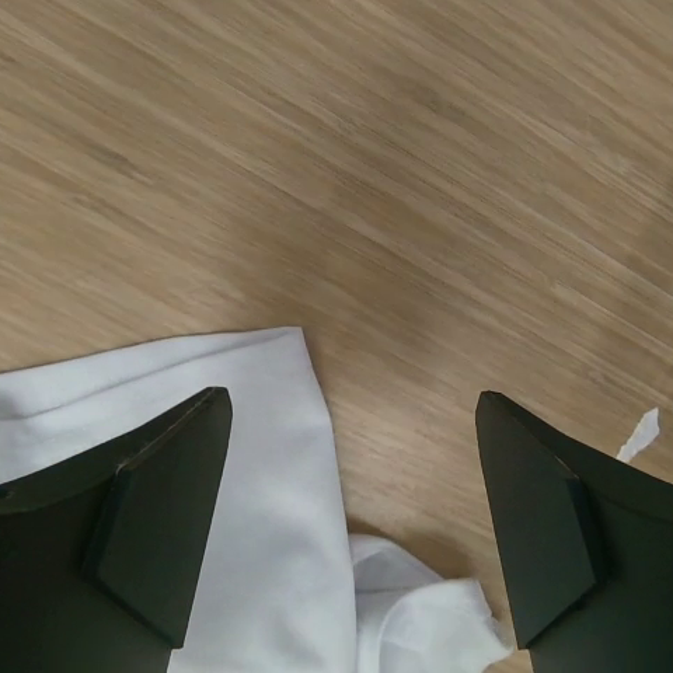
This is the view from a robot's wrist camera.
Operator: If the photo were flipped horizontally, which side would the small white scrap @ column 645, row 433 be on, left or right?
Options: left | right
Robot: left
Operator: Which way should the small white scrap @ column 645, row 433 be pushed to move it toward the nearest side edge of the photo, right or left?
Options: right | left
Robot: right
